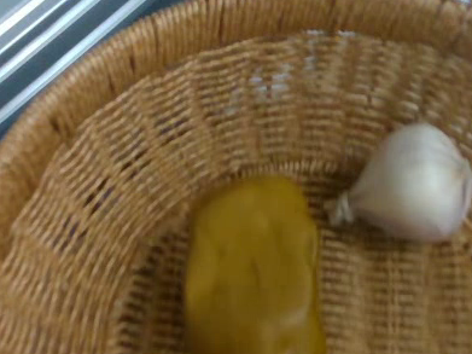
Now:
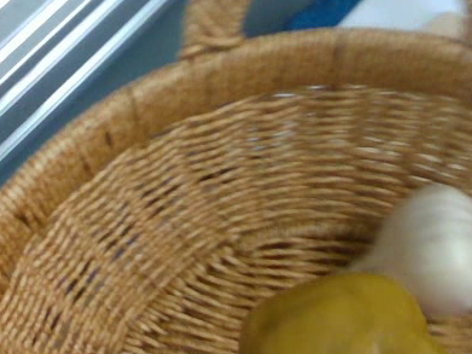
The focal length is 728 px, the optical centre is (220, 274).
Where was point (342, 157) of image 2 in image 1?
[333, 102]
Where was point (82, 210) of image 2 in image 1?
[104, 128]
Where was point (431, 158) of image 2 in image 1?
[410, 105]
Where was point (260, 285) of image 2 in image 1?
hidden
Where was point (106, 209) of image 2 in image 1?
[125, 131]
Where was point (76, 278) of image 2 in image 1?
[94, 192]
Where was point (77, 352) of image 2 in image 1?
[91, 260]
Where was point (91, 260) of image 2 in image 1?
[107, 177]
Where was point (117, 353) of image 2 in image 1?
[126, 264]
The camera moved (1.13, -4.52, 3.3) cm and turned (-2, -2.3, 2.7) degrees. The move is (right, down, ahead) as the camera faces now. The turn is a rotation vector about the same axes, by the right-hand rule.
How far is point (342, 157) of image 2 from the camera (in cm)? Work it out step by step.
Same point in image 1: (333, 102)
Lens distortion: small
With the camera's turn undone = (333, 102) rotated by (2, 2.3, -2.7) degrees = (355, 68)
Disparity in y = 68 − 157 = -89 px
Pixels from centre = 68 − 274 = -206 px
Depth = (focal length × move down − pixels from centre × move ahead) ÷ disparity = (728 × (-4.52) − (-206) × 3.3) ÷ (-89) = (-3290.56 − (-679.8)) ÷ (-89) = -2610.76 ÷ (-89) = 29.3 cm
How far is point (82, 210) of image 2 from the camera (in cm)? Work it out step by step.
Same point in image 1: (104, 128)
Lens distortion: small
With the camera's turn undone = (104, 128) rotated by (2, 2.3, -2.7) degrees = (126, 107)
Disparity in y = 107 − 210 = -103 px
Pixels from centre = 107 − 274 = -167 px
Depth = (focal length × move down − pixels from centre × move ahead) ÷ disparity = (728 × (-4.52) − (-167) × 3.3) ÷ (-103) = (-3290.56 − (-551.1)) ÷ (-103) = -2739.46 ÷ (-103) = 26.6 cm
